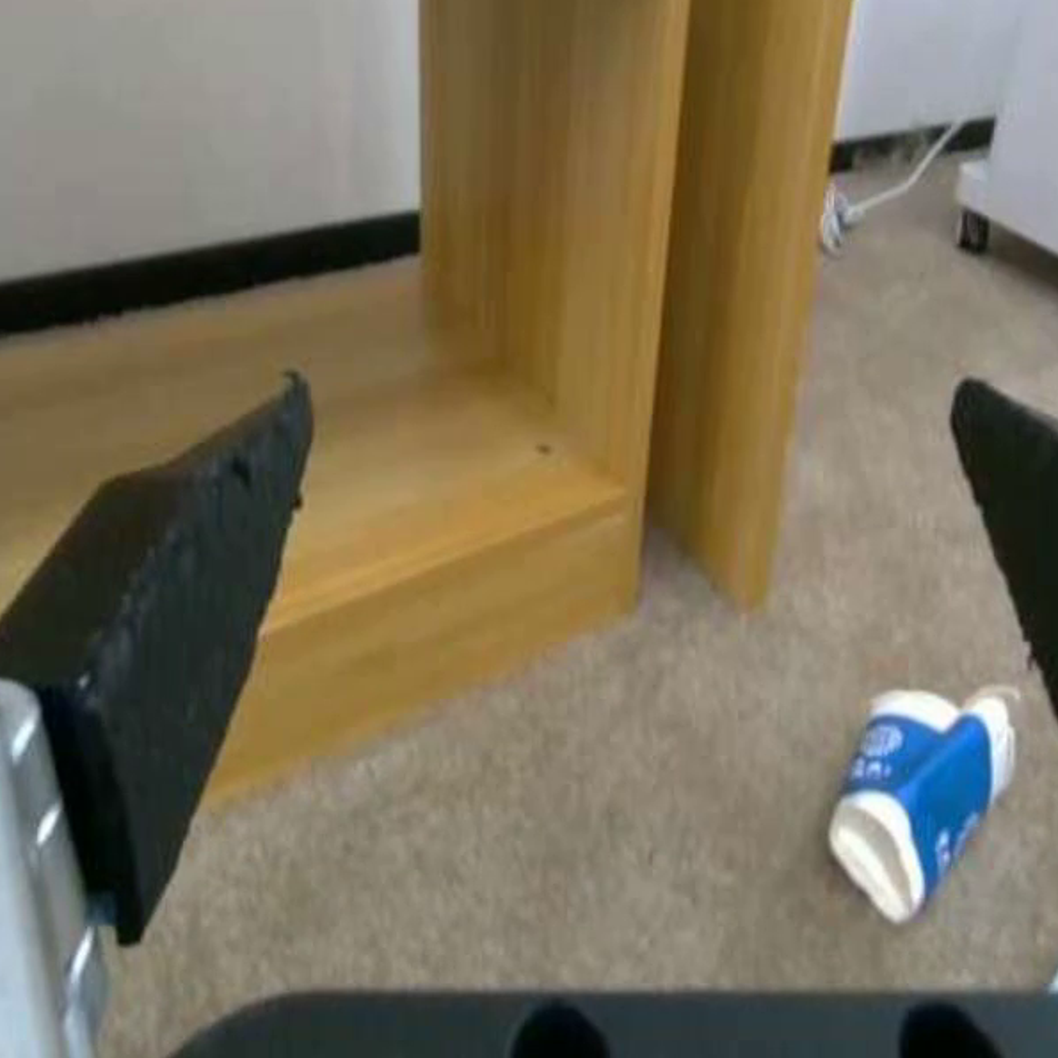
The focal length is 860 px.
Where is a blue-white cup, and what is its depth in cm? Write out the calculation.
Location: (925, 801)
Edges: (849, 768), (983, 820)
Size in the image = √((983 - 849)² + (820 - 768)²) = 144 px
Physical size ≈ 8.7 cm
Depth = focal length · physical size / size in the image = 860 · 8.7 / 144 = 52.0 cm
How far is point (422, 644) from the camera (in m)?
0.60
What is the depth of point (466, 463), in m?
0.67
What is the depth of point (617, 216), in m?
0.60
